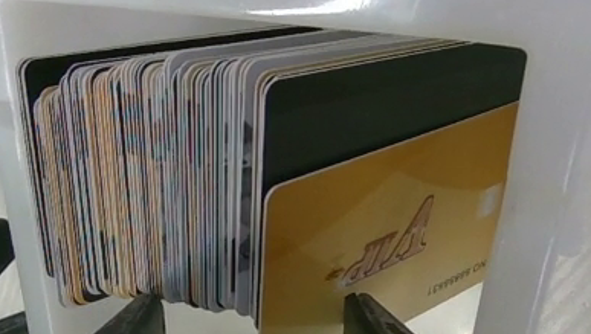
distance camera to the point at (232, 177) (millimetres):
124
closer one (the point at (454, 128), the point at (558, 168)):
point at (558, 168)
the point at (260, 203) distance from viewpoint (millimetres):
122
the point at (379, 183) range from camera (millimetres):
136
